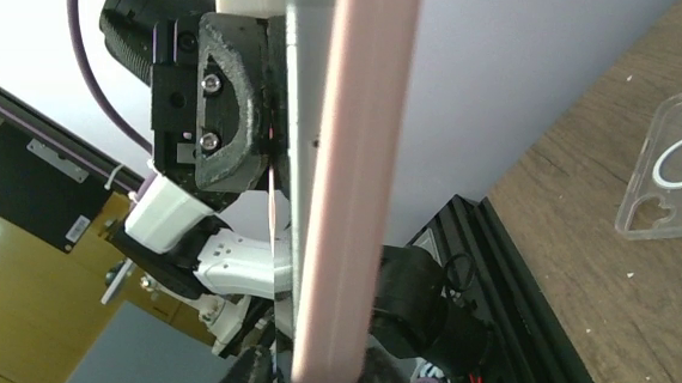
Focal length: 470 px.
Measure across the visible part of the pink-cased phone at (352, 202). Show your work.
Real size ≈ 1.1 cm
Endpoints: (312, 198), (388, 206)
Size in pixels = √((388 − 312)² + (206 − 198)²) = 76 px
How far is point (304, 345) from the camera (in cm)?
7.3
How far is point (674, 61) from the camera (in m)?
0.464
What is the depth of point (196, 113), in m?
0.200
